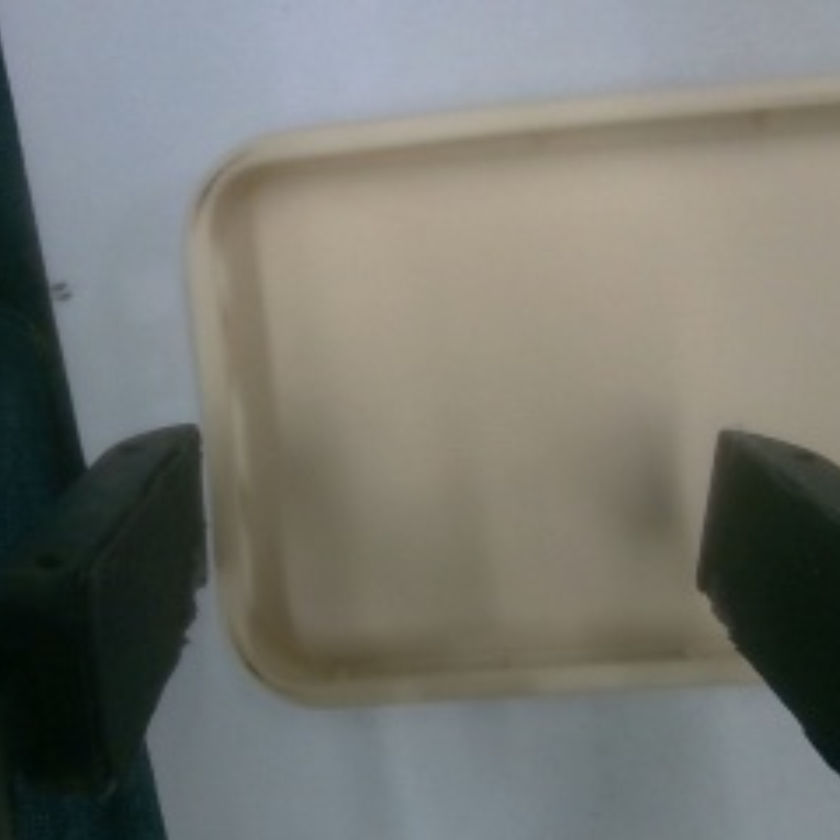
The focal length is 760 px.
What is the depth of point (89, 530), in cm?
6.9
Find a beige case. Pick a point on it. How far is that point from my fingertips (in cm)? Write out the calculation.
Where the fingertips would meet: pixel (444, 463), depth ≈ 11.2 cm
Beige case: pixel (523, 292), depth ≈ 11.6 cm
Ahead = object depth - fingertip depth = 11.6 - 11.2 = 0.4 cm
Right of the fingertips ≈ 1.2 cm
Down from the fingertips ≈ -2.6 cm
Straight-line distance = √(ahead² + right² + down²) = √(0.4² + 1.2² + (-2.6)²) = 2.9 cm
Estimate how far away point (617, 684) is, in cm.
12.1
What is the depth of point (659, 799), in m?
0.12
